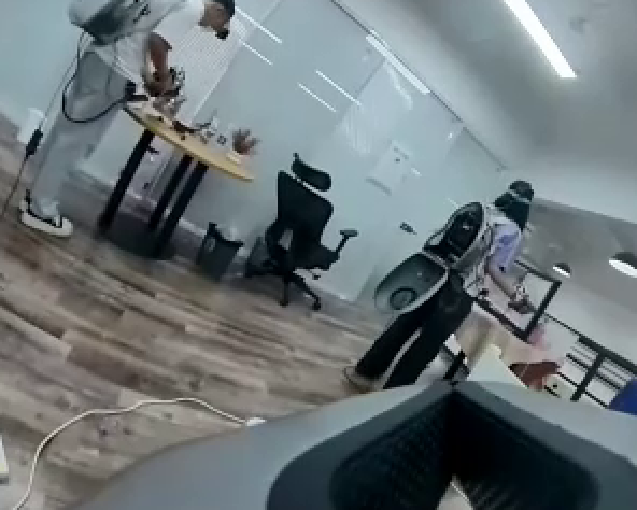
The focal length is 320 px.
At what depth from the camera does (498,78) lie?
303.5cm

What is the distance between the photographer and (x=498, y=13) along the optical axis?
259.7cm

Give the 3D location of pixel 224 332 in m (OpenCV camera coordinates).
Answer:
(-0.530, 0.427, 1.917)

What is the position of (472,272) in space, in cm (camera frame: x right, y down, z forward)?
(90.5, 11.9, 180.6)

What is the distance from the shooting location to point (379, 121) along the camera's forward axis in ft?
9.907

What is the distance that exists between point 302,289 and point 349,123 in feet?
5.208

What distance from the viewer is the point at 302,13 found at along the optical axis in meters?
2.530

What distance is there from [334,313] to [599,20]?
149.35 inches

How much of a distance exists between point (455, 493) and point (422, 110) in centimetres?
324.3

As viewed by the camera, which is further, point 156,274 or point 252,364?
point 156,274

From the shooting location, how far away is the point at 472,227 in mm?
1790

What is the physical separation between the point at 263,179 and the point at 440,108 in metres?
1.945

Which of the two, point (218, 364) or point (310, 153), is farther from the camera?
point (310, 153)

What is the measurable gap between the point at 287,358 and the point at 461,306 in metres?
1.084

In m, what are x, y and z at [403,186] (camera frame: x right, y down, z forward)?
(0.863, -0.729, 3.310)

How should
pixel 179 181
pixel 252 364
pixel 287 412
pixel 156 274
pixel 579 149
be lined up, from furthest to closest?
pixel 579 149
pixel 179 181
pixel 156 274
pixel 252 364
pixel 287 412

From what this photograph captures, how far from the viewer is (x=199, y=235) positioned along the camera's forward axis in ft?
9.986

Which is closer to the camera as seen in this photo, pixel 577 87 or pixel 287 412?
pixel 287 412

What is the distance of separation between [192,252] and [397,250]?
2038 mm

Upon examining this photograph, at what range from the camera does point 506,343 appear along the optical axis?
185.4cm

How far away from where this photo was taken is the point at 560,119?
3.141m

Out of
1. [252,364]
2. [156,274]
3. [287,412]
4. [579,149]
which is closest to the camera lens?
[287,412]

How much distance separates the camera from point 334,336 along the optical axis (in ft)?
8.512
